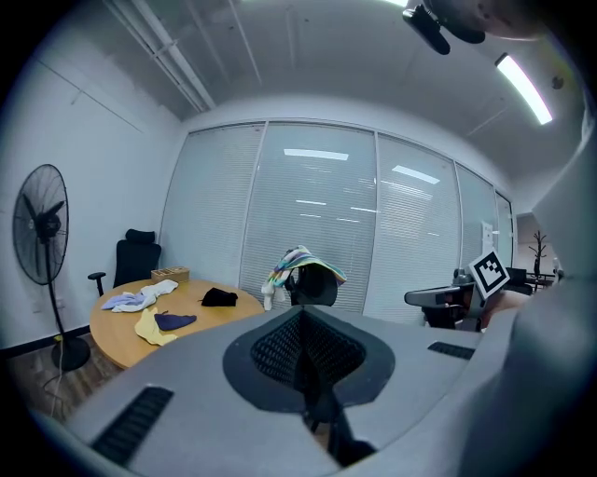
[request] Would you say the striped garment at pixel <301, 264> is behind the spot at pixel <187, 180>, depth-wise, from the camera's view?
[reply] No.
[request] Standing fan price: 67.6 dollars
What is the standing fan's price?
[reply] 67.6 dollars
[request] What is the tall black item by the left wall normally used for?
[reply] It is a fan used to move air and cool a room.
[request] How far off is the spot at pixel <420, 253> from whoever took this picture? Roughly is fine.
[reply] The camera is 1028 millimetres from the spot at pixel <420, 253>.
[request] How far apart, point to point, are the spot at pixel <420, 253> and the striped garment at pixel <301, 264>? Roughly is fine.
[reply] They're about 1208 millimetres apart.
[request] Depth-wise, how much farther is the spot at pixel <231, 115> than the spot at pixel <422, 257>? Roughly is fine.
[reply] 191 millimetres.
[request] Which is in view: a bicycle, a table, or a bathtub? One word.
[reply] Table
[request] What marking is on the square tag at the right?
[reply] A black and white code pattern
